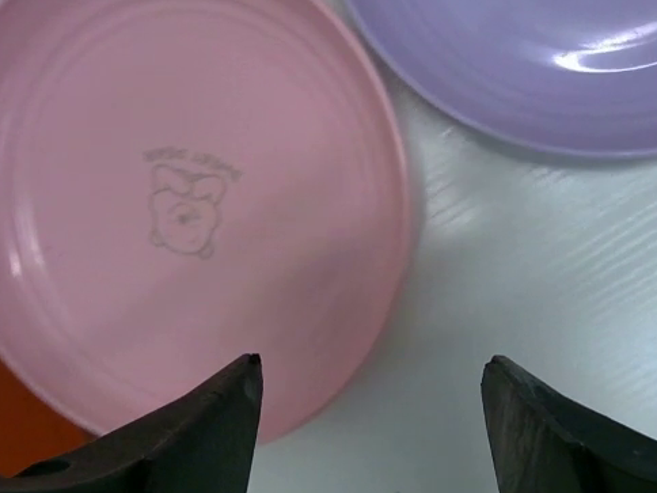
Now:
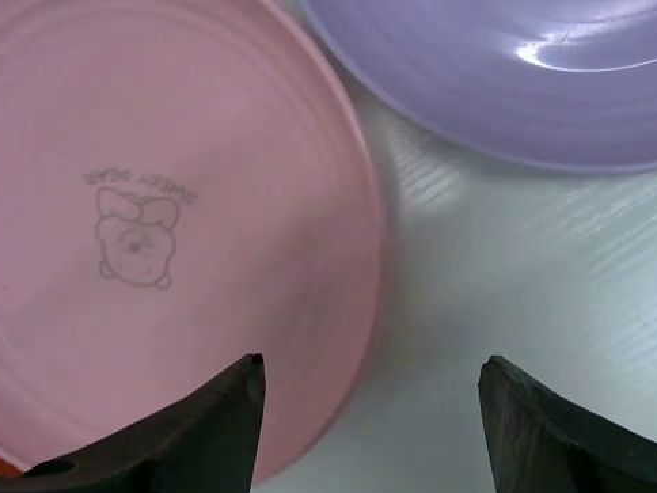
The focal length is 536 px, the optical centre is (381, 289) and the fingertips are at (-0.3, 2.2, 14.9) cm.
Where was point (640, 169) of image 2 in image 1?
[647, 154]
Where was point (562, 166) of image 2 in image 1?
[574, 151]
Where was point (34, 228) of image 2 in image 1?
[94, 199]
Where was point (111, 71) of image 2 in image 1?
[176, 63]
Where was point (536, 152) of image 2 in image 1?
[556, 141]
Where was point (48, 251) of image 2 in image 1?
[105, 220]
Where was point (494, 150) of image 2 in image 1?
[518, 138]
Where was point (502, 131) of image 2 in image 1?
[527, 123]
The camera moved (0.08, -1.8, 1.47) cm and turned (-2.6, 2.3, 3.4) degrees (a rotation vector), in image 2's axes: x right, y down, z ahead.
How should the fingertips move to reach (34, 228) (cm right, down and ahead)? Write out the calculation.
Same point in image 1: (94, 199)
Lens distortion: small
Without the rotation = (94, 199) rotated by (2.6, -2.3, -3.4) degrees = (57, 190)
Parallax in y = 190 − 228 = -38 px
Pixels from centre = 190 − 289 = -99 px
Depth = (focal length × move down − pixels from centre × move ahead) / parallax = (536 × (-1.8) − (-99) × 1.47) / (-38) = (-964.8 − (-145.53)) / (-38) = -819.27 / (-38) = 21.6 cm
Right of the camera ≈ -14.2 cm
Down from the camera ≈ -2.5 cm
Offset = (right, down, depth) − fingertips = (-14.2, -2.5, 21.6) − (-0.3, 2.2, 14.9) = (-13.9, -4.7, 6.7) cm
Is that point where the fingertips would close? no
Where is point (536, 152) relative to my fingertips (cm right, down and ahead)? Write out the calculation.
Same point in image 1: (556, 141)
Lens distortion: small
Without the rotation = (556, 141) rotated by (2.6, -2.3, -3.4) degrees = (525, 107)
Parallax in y = 107 − 152 = -45 px
Pixels from centre = 107 − 289 = -182 px
Depth = (focal length × move down − pixels from centre × move ahead) / parallax = (536 × (-1.8) − (-182) × 1.47) / (-45) = (-964.8 − (-267.54)) / (-45) = -697.26 / (-45) = 15.5 cm
Right of the camera = (x − centre x) × depth / focal length = (536 − 381) × 15.5 / 536 = 4.5 cm
Down from the camera = (y − centre y) × depth / focal length = (152 − 289) × 15.5 / 536 = -4.0 cm
Offset = (right, down, depth) − fingertips = (4.5, -4.0, 15.5) − (-0.3, 2.2, 14.9) = (4.8, -6.2, 0.6) cm
Is that point where the fingertips would close? no
